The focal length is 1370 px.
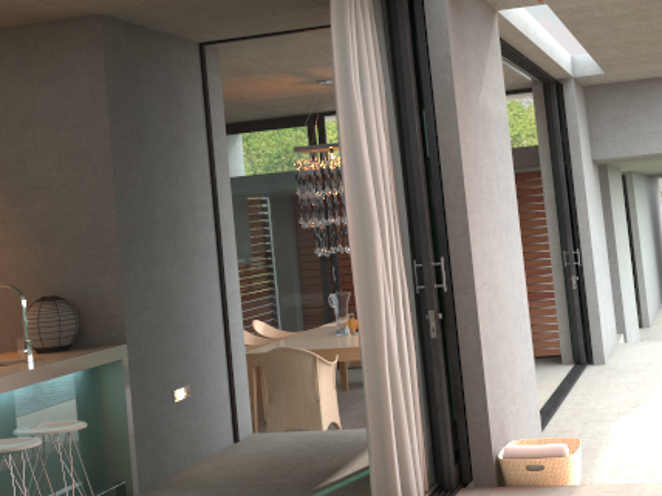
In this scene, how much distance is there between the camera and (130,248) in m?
8.56

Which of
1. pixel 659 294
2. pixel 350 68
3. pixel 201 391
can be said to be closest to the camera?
pixel 350 68

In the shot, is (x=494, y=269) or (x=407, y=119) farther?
(x=494, y=269)

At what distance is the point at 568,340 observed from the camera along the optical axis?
15.9m

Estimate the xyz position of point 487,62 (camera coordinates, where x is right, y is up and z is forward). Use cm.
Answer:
(106, 125, 921)

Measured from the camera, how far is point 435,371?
7.73 meters

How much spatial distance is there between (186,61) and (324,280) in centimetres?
791

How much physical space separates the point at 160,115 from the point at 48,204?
1.12 m

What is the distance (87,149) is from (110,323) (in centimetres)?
109

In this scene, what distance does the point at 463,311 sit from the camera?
7848 millimetres

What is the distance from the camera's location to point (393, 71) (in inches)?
312

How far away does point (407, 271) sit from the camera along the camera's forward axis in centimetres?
782

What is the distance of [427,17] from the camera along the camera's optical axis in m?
7.83

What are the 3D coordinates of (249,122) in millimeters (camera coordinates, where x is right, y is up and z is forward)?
(-1049, 1618, 17583)

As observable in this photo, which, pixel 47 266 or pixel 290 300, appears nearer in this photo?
pixel 47 266

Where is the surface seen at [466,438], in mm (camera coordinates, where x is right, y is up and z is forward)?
(754, -1058, 7886)

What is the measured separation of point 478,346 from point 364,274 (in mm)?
1000

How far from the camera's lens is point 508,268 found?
30.0 feet

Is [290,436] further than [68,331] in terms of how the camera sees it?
Yes

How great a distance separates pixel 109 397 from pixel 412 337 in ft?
6.41

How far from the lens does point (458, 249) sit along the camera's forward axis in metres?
7.84

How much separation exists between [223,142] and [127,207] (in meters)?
1.99

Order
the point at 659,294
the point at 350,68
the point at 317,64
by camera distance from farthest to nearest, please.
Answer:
the point at 659,294
the point at 317,64
the point at 350,68
